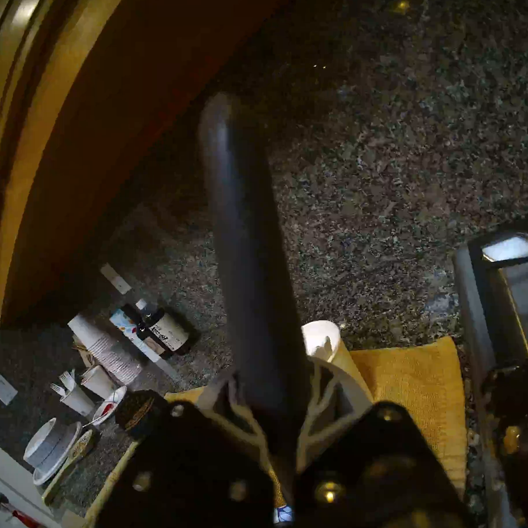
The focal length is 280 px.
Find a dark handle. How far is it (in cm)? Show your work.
Location: (264, 335)
Edge pixels: (222, 288), (288, 275)
Size in the image = √((288 - 222)² + (288 - 275)²) = 67 px
Actual size ≈ 2.1 cm
Distance from the camera = focal length · actual size / size in the image = 280 · 2.1 / 67 = 8.8 cm
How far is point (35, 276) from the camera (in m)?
0.719
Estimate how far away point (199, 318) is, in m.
0.845
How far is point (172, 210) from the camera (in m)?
0.633
